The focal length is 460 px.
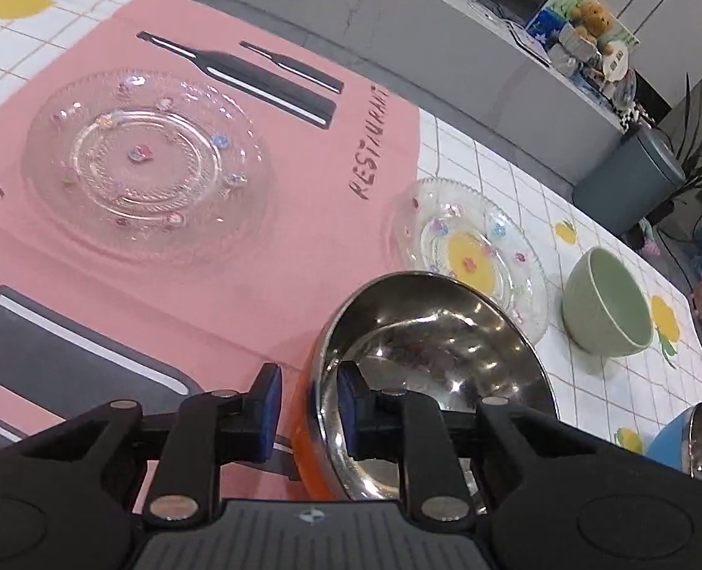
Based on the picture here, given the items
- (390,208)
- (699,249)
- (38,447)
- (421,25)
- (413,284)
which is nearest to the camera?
(38,447)

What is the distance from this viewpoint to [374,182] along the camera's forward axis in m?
0.342

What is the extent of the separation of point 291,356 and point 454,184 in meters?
0.236

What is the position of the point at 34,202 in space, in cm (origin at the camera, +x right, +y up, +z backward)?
(-16.8, 4.3, -20.3)

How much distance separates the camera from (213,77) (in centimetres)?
32.0

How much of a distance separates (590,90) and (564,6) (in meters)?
0.308

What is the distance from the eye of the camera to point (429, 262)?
327mm

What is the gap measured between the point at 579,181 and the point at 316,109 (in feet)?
4.964

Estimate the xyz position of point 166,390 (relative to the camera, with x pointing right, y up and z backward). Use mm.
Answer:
(-83, -49, -196)

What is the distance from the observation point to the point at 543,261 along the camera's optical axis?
1.338 feet

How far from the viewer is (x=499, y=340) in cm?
22.8

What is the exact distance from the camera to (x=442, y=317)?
0.744ft

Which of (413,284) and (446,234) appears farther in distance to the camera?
(446,234)

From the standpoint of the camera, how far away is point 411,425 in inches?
3.56

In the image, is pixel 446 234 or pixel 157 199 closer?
pixel 157 199

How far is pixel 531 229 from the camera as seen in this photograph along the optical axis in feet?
1.398

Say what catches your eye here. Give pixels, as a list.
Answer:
- large clear glass plate (148, 166)
- blue steel-lined bowl (699, 444)
- green bowl (608, 302)

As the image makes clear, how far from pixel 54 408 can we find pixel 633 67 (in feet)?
6.373
